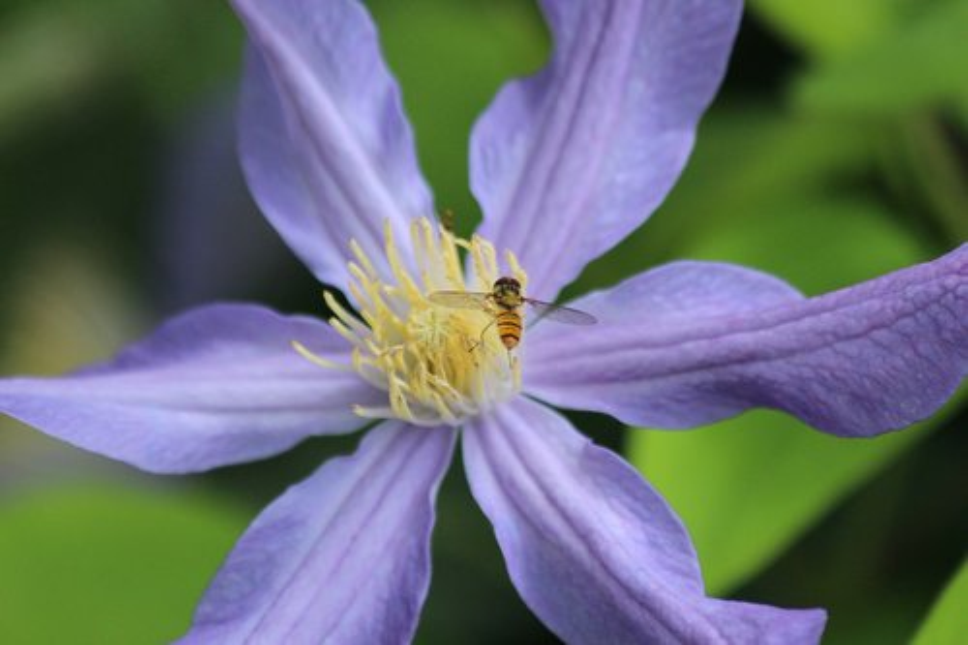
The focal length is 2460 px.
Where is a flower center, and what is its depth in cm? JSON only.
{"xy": [426, 330], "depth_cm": 25.9}
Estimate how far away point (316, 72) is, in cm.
26.3
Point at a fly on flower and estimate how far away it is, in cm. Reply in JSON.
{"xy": [508, 308], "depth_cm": 24.9}
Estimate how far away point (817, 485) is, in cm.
25.9
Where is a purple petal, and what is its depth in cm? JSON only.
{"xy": [601, 543], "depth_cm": 23.6}
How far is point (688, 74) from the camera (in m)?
0.255
